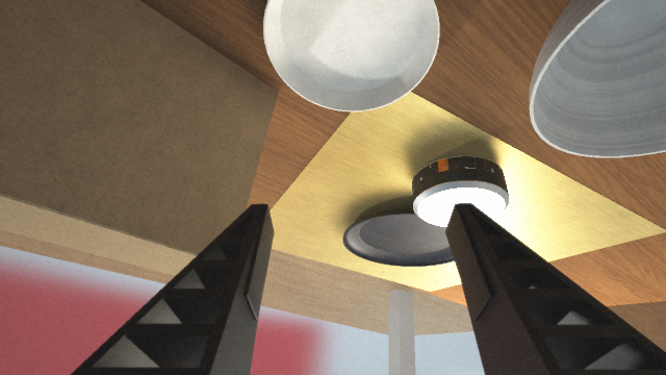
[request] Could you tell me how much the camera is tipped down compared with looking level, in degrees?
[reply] 32°
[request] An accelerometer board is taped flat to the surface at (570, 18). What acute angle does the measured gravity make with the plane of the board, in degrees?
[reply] 16°
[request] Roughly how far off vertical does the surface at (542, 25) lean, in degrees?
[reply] 90°
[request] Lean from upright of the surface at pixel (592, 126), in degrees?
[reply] 24°
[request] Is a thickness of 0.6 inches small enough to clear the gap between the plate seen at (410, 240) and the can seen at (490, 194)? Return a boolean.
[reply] False
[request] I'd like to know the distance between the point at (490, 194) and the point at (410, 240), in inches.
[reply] 7.3 inches
